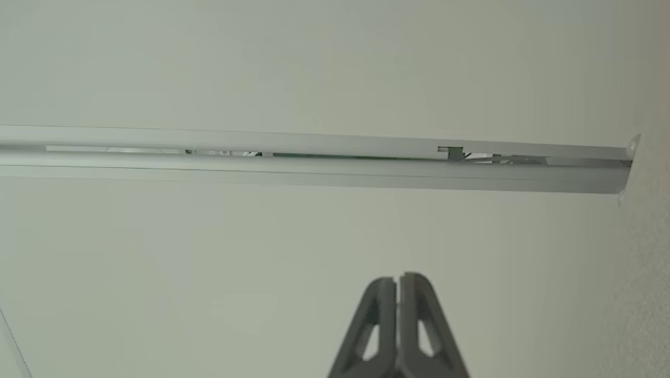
> If you measured from the camera, how much farther would the spot at pixel (33,360) be than the spot at pixel (469,183)?
326 mm
> Relative to the camera, is the spot at pixel (565,207) nearer than the spot at pixel (629,377)?
no
> Measure the spot at pixel (203,111) to the spot at pixel (92,60), straight line.
157 mm
> Tell me how far into the scene the spot at pixel (92,60) sits, measured from the camera.
749 mm
> What is the distance between the camera and the spot at pixel (179,83)?
742 mm
> What is the depth value of the spot at pixel (203,111)?
752 mm
